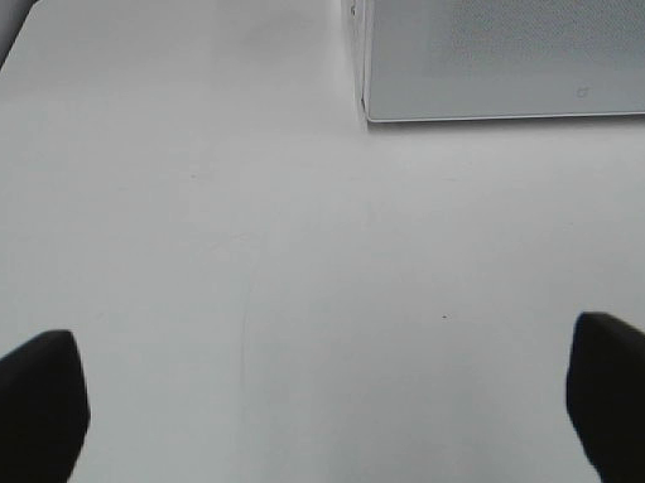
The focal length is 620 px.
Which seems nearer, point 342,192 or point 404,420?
point 404,420

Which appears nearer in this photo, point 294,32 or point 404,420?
point 404,420

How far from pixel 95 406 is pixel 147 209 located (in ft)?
0.527

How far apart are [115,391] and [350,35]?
1.360 feet

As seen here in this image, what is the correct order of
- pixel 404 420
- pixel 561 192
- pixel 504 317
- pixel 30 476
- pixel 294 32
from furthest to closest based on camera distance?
pixel 294 32
pixel 561 192
pixel 504 317
pixel 404 420
pixel 30 476

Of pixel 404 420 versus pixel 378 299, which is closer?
pixel 404 420

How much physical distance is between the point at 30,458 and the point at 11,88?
0.565 m

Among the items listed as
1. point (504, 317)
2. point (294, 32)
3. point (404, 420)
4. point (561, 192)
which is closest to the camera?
point (404, 420)

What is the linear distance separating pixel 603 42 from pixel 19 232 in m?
0.458

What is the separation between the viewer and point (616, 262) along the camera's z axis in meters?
0.437

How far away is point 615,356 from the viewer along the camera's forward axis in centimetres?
10.5

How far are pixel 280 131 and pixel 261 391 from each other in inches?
9.50

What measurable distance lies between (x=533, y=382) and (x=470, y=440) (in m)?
0.057

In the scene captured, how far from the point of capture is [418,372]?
388mm

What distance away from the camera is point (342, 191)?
0.489 m

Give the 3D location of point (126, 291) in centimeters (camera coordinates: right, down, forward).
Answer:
(-13.5, 3.5, 43.2)

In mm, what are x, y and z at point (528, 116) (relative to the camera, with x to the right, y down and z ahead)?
(173, -105, 522)

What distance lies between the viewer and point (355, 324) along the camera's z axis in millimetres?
411

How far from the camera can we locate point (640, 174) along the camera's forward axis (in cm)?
49.1

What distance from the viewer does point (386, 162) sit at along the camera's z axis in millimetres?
508

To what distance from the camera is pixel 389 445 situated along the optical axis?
14.14 inches

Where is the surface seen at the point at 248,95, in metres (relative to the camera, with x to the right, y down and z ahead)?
(-0.068, -0.134, 0.570)

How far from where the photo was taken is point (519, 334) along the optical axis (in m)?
0.403
